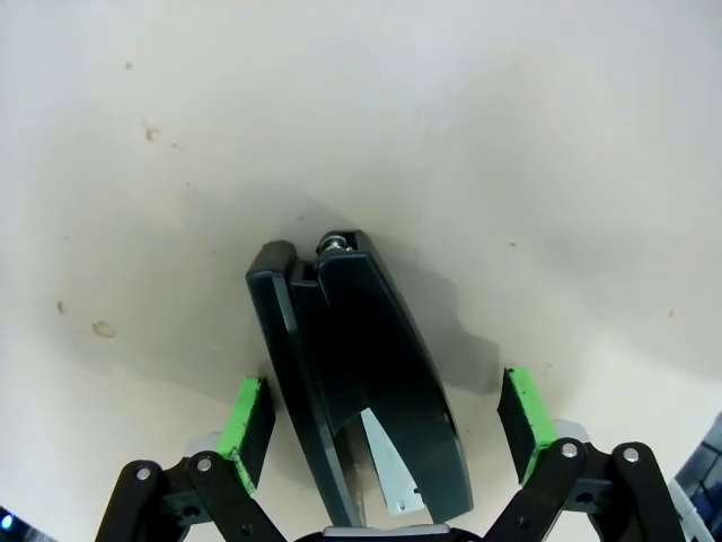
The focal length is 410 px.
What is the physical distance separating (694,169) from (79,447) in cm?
30.7

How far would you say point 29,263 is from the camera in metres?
0.131

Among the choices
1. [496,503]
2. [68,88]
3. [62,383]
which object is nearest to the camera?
[68,88]

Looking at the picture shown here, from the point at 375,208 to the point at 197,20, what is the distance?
3.35 inches

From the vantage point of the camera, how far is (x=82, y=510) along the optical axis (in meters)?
0.180

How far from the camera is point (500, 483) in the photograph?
0.168 meters

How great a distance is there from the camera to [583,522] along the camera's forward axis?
17.8cm

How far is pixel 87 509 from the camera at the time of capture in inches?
7.06

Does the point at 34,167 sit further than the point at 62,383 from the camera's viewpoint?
No

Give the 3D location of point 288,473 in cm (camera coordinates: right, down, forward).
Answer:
(-3.1, 8.4, 16.2)

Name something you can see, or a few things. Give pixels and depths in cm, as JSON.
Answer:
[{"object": "black stapler", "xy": [362, 374], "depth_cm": 11.5}]

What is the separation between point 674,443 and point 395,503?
0.533ft

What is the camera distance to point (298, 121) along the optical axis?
11.8cm

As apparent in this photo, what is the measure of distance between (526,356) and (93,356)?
17.4cm

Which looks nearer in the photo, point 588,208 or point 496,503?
point 588,208

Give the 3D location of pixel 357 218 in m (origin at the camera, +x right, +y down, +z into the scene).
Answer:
(-0.001, -0.019, 0.128)

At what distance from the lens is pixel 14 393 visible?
0.152m

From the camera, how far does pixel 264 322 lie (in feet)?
0.363
